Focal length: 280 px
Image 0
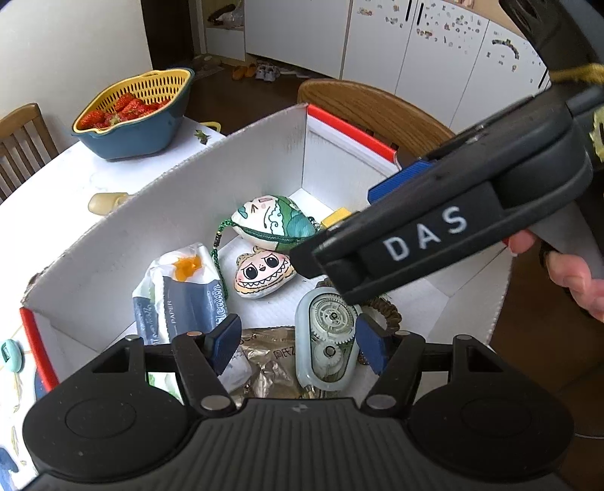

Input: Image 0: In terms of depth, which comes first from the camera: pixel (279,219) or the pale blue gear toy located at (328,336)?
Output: the pale blue gear toy located at (328,336)
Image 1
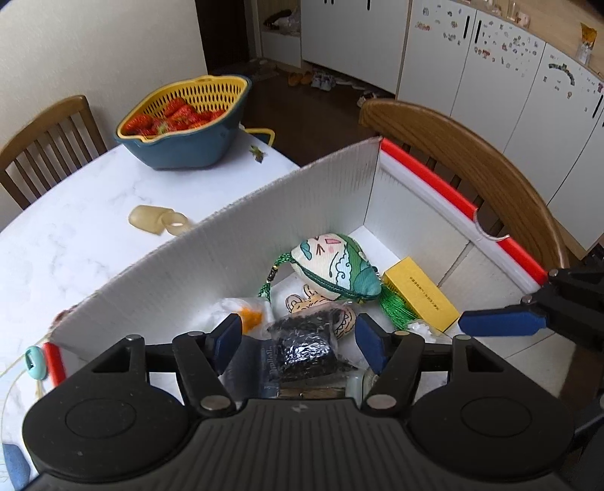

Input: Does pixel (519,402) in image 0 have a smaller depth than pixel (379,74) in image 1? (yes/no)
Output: yes
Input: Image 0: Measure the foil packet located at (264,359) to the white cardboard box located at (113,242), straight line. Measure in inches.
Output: 5.1 in
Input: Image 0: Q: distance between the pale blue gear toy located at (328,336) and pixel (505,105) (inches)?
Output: 65.4 in
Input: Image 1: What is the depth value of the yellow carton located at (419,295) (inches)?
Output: 8.3 in
